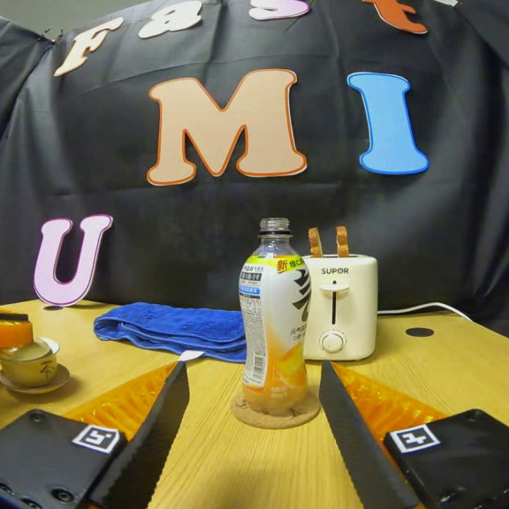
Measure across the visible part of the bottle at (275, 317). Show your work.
Physical size ~ 4.5 cm
Opposite edges: (243, 317), (307, 317)
Size in pixels = 307 - 243 = 64 px
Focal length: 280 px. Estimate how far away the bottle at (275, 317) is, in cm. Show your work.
Distance = focal length * physical size / size in pixels = 280 * 4.5 / 64 = 19.7 cm
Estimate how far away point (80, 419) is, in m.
0.070
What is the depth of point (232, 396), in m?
0.235
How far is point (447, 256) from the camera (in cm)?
47.3
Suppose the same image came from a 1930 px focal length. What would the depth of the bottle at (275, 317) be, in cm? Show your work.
Distance = focal length * physical size / size in pixels = 1930 * 4.5 / 64 = 135.7 cm
